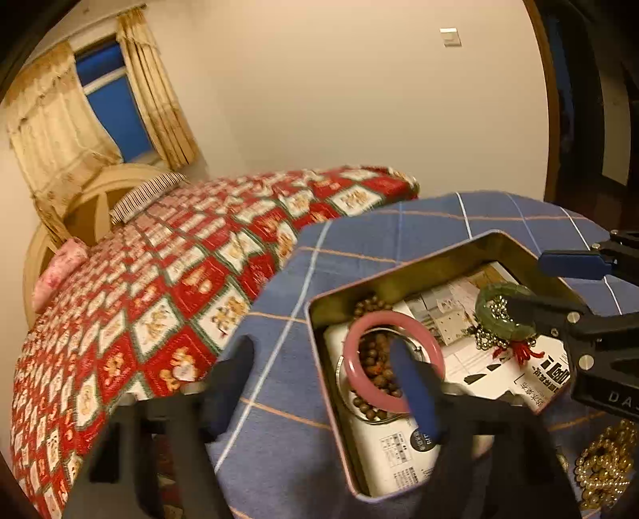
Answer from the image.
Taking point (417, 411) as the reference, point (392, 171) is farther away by 17.5 inches.
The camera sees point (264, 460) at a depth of 5.2 inches.
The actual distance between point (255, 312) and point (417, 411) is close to 7.9 inches.
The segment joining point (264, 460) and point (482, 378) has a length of 6.5 inches.
